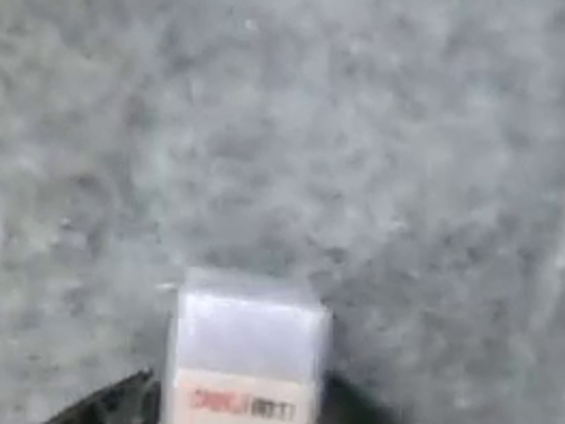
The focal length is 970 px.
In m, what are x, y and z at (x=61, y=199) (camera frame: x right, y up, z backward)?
(-0.028, 0.002, -0.121)

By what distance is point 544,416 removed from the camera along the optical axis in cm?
12.3

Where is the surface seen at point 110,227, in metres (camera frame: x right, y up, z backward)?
(-0.022, -0.002, -0.122)

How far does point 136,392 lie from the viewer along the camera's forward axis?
0.384 ft

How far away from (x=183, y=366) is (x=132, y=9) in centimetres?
4.4

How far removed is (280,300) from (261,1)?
0.037 meters

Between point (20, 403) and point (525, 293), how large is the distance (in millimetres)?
66

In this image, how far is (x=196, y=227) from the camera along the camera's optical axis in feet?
0.399

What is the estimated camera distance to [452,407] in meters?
0.123

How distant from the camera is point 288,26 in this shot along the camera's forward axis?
119 millimetres

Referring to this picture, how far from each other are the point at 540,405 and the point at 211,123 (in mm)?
54

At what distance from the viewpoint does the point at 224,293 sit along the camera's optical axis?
0.359 ft

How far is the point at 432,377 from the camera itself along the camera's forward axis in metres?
0.123

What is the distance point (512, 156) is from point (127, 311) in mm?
52

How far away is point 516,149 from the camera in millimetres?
120

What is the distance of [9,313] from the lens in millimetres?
123

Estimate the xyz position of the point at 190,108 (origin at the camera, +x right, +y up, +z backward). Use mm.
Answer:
(-11, 13, -120)

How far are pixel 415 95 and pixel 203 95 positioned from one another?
0.026m
